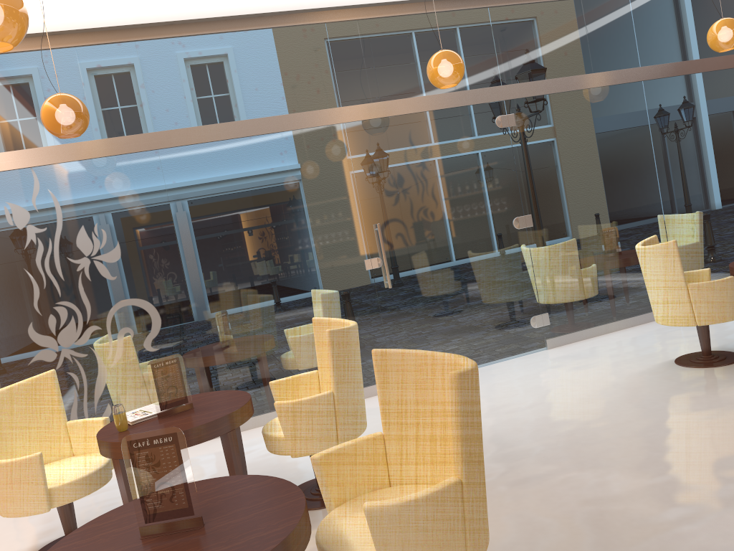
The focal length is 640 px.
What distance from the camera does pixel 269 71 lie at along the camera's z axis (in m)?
5.55

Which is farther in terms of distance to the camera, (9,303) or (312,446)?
(9,303)

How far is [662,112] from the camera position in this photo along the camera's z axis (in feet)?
22.0

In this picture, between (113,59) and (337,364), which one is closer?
(337,364)

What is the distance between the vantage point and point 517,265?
247 inches

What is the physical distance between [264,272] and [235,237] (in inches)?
15.6

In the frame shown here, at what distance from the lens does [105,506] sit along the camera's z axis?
435cm

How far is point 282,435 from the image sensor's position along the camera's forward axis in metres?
3.61

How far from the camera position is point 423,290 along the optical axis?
5.99 meters

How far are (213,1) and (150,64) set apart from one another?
29.5 inches

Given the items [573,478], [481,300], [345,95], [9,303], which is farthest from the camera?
[481,300]

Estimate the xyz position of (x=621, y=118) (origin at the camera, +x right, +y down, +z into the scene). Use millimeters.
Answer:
(2629, -1620, 6577)

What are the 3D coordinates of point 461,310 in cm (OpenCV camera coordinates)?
(91, 33, 610)

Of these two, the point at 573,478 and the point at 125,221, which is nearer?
the point at 573,478

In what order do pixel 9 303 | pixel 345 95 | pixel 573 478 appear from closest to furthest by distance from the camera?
1. pixel 573 478
2. pixel 9 303
3. pixel 345 95

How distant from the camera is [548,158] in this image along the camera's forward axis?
6347 mm

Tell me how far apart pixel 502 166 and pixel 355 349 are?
10.7ft

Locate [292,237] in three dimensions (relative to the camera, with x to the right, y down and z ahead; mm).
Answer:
(-664, -333, 5631)

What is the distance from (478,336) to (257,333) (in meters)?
2.12

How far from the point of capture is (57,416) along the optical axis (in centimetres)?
402

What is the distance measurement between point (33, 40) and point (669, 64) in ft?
20.0

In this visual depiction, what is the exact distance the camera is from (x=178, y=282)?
211 inches

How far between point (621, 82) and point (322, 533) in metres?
5.87
